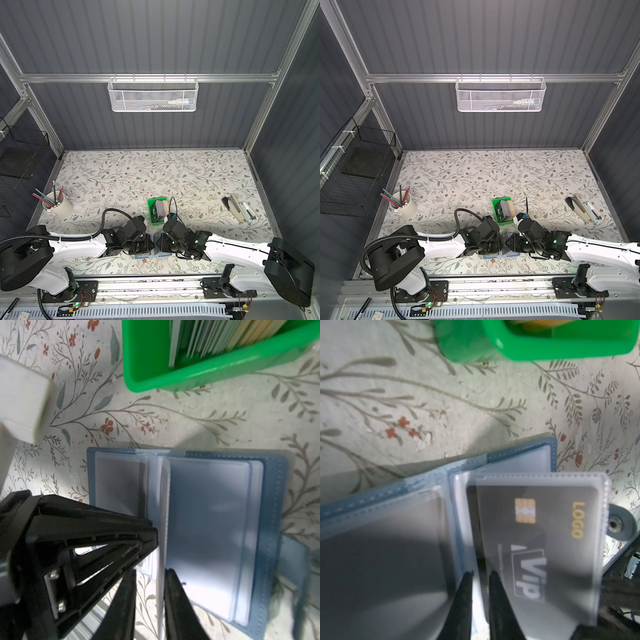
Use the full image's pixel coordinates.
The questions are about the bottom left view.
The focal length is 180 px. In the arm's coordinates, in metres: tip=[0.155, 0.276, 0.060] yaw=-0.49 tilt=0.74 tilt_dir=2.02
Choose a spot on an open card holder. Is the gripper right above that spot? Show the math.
Open card holder: pixel (275, 514)
Going straight down, the gripper lands at: (184, 547)
Error right in the picture ~ 0.054 m
Error up in the picture ~ 0.031 m
Picture right, in the arm's axes = (cos(yaw), sin(yaw)) = (cos(-0.49), sin(-0.49)) = (0.882, -0.471)
Picture up, in the arm's axes = (-sin(yaw), cos(yaw)) = (0.471, 0.882)
Move = error right * picture right + error up * picture up = 0.054 * (0.882, -0.471) + 0.031 * (0.471, 0.882) = (0.062, 0.002) m
Goal = tip + move = (0.155, 0.276) + (0.062, 0.002) = (0.217, 0.278) m
Distance to move = sqrt(0.062**2 + 0.002**2) = 0.062 m
Lined up (within 0.02 m)? 0.062 >= 0.02, so no
